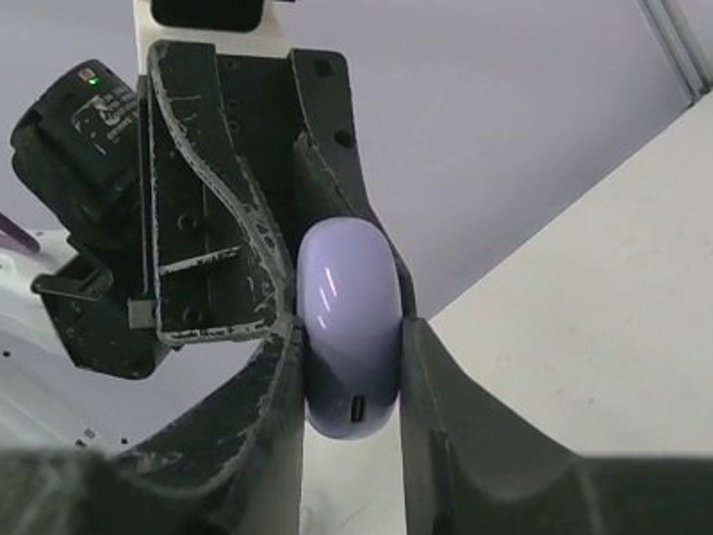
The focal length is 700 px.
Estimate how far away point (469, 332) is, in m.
0.732
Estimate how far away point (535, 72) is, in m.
0.870
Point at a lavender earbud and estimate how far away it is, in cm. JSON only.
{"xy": [350, 307], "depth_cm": 13.8}
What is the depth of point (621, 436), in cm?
49.2
